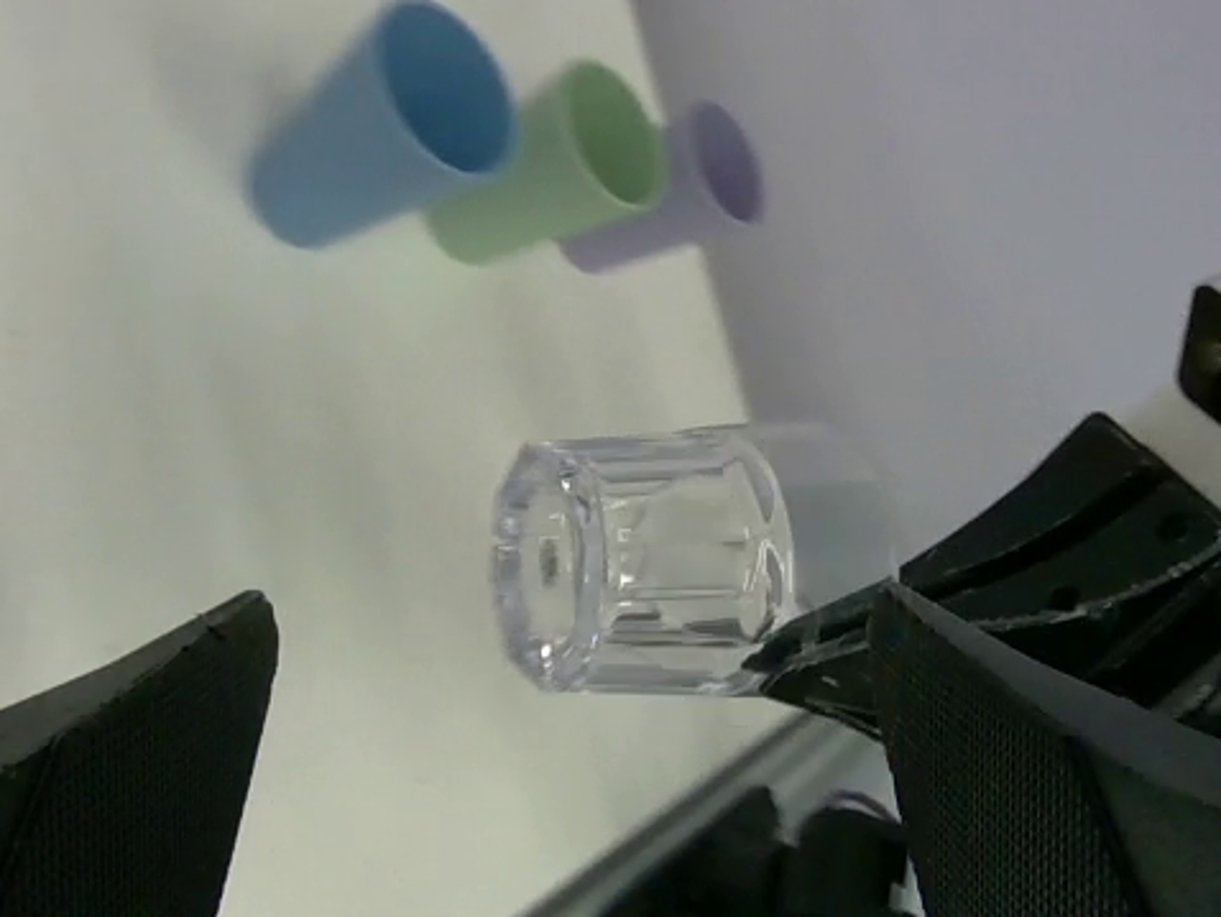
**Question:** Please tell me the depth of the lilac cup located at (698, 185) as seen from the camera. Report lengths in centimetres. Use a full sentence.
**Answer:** The distance between the lens and the lilac cup located at (698, 185) is 60.9 cm.

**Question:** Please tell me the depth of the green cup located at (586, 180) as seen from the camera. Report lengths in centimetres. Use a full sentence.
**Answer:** The distance between the lens and the green cup located at (586, 180) is 52.6 cm.

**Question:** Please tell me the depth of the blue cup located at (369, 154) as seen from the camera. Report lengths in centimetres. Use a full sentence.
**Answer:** The distance between the lens and the blue cup located at (369, 154) is 44.8 cm.

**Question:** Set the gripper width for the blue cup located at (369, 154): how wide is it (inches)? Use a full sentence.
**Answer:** The estimated width of the blue cup located at (369, 154) is 2.9 in.

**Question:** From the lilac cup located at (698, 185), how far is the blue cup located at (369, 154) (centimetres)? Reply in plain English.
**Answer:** Straight-line distance, the lilac cup located at (698, 185) to the blue cup located at (369, 154): 23.5 cm.

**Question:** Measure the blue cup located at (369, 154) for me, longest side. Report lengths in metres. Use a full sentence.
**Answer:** The true length of the blue cup located at (369, 154), not its pixel size, is 0.137 m.

